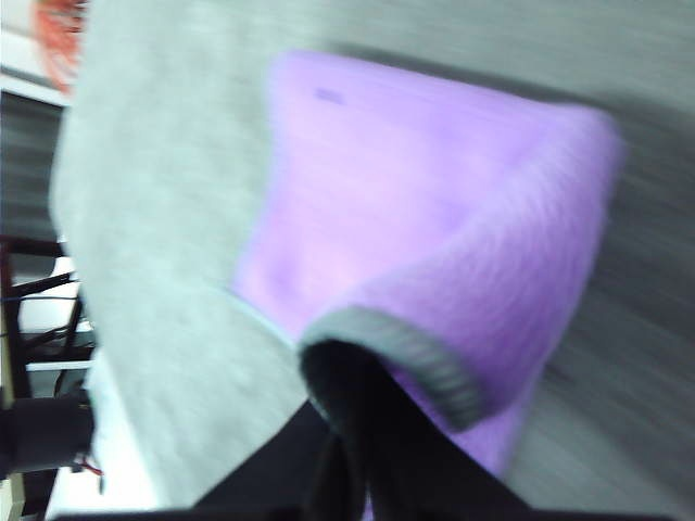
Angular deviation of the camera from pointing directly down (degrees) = 49
